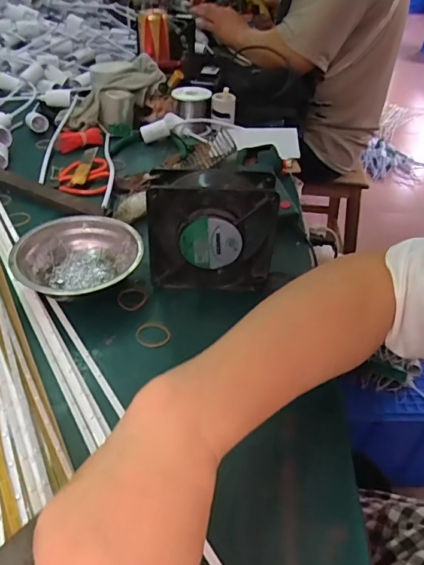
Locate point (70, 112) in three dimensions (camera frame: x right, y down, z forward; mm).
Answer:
(-243, -293, 787)

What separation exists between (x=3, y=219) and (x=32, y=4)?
710 mm

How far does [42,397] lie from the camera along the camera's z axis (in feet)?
1.199

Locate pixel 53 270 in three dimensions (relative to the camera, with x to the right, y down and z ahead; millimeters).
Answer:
(-170, -13, 493)

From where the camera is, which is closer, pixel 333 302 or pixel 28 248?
pixel 333 302

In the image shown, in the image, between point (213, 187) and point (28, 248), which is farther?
point (28, 248)

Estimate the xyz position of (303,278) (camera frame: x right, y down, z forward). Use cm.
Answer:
(6.8, -0.3, 34.3)

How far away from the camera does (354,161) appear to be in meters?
1.265

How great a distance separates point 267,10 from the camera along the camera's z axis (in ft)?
4.098

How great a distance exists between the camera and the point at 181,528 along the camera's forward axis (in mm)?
208

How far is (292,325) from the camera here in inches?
12.33

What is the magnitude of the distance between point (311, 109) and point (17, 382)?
843 mm

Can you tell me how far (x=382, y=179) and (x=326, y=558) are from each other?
7.653 feet

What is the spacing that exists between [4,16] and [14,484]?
99.6cm

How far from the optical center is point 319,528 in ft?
1.003

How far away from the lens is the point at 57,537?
200mm

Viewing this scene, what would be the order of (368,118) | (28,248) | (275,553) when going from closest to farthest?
(275,553)
(28,248)
(368,118)

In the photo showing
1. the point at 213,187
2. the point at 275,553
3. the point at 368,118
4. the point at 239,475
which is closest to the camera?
the point at 275,553

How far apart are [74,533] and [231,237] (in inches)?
11.58

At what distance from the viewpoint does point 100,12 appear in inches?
43.58

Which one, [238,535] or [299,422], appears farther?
[299,422]

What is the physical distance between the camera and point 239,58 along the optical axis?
43.99 inches

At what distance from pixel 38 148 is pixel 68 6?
1.722ft
